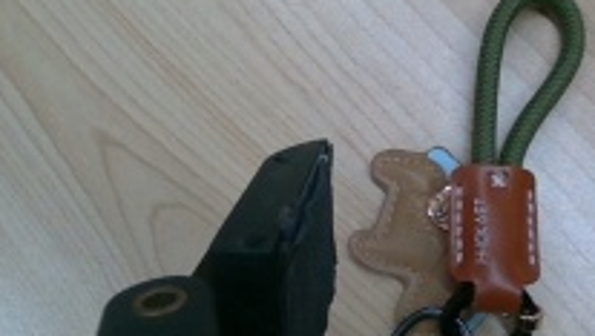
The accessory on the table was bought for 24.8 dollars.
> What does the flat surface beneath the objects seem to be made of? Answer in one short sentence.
It seems to be made of light wood or a wood-look laminate.
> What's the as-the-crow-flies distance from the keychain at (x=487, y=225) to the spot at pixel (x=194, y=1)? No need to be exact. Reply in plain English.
Around 12 centimeters.
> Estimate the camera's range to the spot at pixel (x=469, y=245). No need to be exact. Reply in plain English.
The camera is 16 centimeters from the spot at pixel (x=469, y=245).
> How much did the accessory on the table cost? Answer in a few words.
24.8 dollars
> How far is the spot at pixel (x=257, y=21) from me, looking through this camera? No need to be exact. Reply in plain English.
21 centimeters or so.
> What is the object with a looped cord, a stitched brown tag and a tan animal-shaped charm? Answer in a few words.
a keychain
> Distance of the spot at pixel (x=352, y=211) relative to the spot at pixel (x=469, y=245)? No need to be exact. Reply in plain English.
Around 4 centimeters.
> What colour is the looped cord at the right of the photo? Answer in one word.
Green
